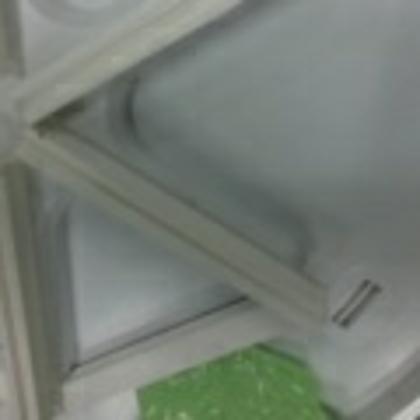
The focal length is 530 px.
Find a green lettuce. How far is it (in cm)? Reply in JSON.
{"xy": [229, 386], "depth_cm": 15.8}
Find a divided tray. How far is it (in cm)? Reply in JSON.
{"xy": [183, 232], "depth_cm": 12.4}
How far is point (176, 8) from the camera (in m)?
0.103
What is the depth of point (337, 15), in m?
0.119
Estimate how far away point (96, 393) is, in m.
0.159
